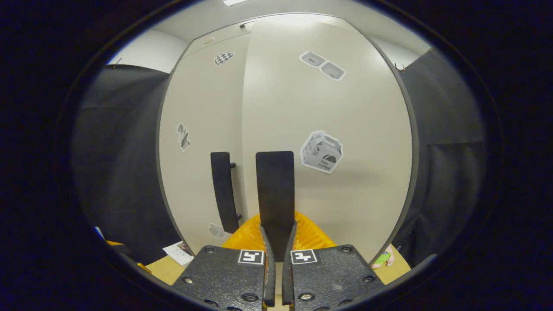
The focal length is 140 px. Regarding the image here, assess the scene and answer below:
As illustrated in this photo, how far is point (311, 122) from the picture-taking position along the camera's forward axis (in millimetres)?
136

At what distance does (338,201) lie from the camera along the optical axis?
0.14 metres

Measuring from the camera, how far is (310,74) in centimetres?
13.1

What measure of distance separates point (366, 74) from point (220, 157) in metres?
0.21

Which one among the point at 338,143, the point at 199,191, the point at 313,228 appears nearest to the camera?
the point at 313,228

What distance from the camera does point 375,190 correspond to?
0.13 meters

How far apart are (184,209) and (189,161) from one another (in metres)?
0.11

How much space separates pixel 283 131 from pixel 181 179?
18.8 cm

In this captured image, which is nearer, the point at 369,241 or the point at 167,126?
the point at 369,241

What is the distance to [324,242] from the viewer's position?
0.07 metres

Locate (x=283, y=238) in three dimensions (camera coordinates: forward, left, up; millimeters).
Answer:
(105, -6, -81)

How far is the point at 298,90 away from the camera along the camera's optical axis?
135mm

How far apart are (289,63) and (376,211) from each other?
0.778ft

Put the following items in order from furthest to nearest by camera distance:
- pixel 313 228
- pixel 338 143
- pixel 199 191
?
pixel 199 191 > pixel 338 143 > pixel 313 228

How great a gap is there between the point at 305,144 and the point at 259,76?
0.11 metres

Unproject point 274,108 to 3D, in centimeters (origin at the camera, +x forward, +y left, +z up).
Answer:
(14.0, 0.3, 6.2)

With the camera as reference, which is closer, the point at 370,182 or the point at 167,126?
the point at 370,182

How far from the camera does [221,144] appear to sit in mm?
166

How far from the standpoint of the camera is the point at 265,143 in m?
0.14

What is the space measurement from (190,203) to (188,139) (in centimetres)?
12.0

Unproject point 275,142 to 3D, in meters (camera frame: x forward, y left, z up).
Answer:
(0.143, 0.002, 0.020)

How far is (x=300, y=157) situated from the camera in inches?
5.52
